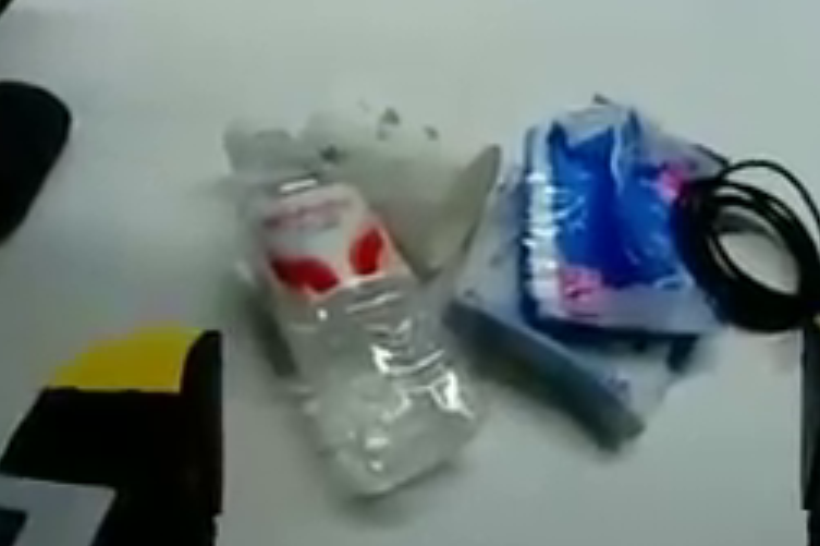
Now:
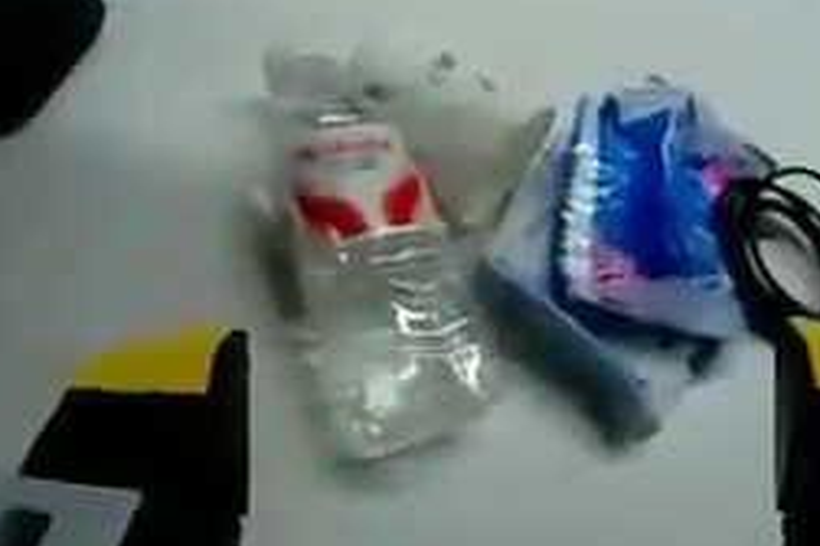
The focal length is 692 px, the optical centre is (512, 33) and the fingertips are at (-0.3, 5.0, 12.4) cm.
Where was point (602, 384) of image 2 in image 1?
[583, 393]
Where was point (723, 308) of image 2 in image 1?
[691, 305]
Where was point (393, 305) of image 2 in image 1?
[372, 348]
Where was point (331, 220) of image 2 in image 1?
[305, 279]
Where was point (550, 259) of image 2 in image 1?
[518, 285]
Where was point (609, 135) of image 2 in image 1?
[560, 160]
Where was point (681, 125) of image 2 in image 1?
[627, 140]
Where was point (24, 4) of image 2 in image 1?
out of view
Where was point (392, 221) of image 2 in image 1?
[360, 271]
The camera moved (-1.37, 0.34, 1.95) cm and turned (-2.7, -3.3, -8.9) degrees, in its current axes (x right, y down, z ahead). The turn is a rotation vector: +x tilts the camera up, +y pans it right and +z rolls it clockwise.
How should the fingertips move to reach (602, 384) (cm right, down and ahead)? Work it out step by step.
In image 1: (583, 393)
Lens distortion: too large to triangulate
Depth by eye: about 25.1 cm
Right of the camera: about 3.6 cm
Down from the camera: about 14.1 cm
Offset = (right, down, depth) - fingertips = (3.6, 14.1, 25.1) - (-0.3, 5.0, 12.4) = (3.9, 9.1, 12.7) cm
Would the fingertips close on that exact spot? no
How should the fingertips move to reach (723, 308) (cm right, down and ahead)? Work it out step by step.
In image 1: (691, 305)
Lens distortion: too large to triangulate
Depth by eye: about 27.0 cm
Right of the camera: about 9.0 cm
Down from the camera: about 11.8 cm
Offset = (right, down, depth) - fingertips = (9.0, 11.8, 27.0) - (-0.3, 5.0, 12.4) = (9.3, 6.8, 14.6) cm
Would the fingertips close on that exact spot? no
